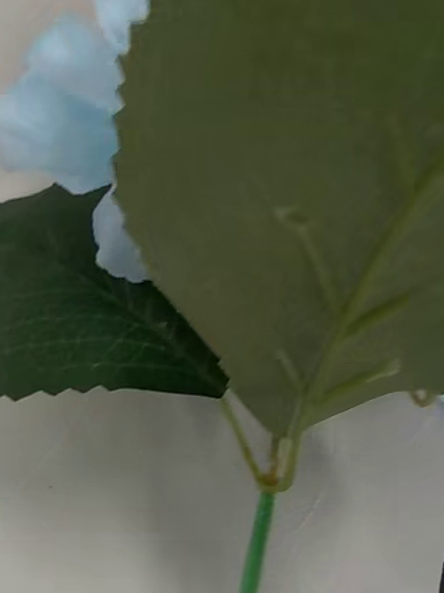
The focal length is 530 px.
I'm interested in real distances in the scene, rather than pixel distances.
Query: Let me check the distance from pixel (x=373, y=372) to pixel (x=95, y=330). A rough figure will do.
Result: 64 millimetres
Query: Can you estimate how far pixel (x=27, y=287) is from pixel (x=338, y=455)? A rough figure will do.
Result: 97 millimetres
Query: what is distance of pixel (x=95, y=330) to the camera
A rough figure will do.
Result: 127 millimetres
